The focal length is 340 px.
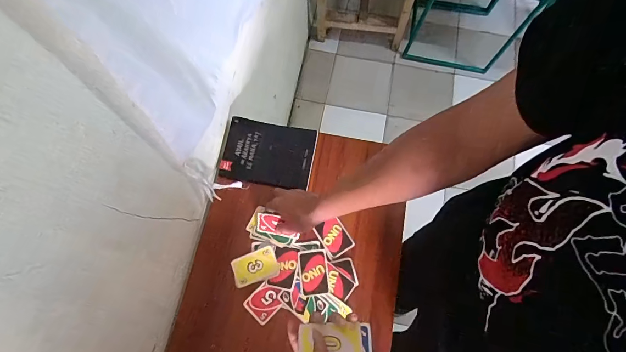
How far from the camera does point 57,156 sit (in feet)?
1.015

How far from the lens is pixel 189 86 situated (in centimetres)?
48.7

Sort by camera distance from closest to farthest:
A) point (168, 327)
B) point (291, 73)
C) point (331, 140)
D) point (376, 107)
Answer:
point (168, 327)
point (331, 140)
point (291, 73)
point (376, 107)

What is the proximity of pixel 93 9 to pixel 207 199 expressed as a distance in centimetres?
43.1

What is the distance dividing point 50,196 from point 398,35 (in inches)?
66.62

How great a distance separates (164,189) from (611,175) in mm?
524

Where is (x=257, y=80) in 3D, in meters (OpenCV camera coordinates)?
(-0.237, -0.405, 1.432)

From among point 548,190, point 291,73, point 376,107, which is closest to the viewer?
point 548,190

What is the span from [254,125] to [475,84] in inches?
55.63

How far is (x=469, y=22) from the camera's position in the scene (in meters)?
1.872

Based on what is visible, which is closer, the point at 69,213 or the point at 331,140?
the point at 69,213

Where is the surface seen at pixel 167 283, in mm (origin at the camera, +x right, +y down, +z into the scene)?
(-252, 186, 585)

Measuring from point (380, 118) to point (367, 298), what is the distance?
1.150 metres

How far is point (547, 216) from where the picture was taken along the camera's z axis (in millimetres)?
275

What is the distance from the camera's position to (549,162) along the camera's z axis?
0.268 meters

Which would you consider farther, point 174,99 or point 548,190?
point 174,99

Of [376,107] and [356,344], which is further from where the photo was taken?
[376,107]

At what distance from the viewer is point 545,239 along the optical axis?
0.277 meters

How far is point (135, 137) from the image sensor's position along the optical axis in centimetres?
42.0

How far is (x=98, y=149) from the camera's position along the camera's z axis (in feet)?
1.180

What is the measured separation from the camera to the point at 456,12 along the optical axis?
6.065 feet

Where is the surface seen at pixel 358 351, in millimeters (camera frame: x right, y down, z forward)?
(59, 231, 442)

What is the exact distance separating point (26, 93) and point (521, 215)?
433 mm
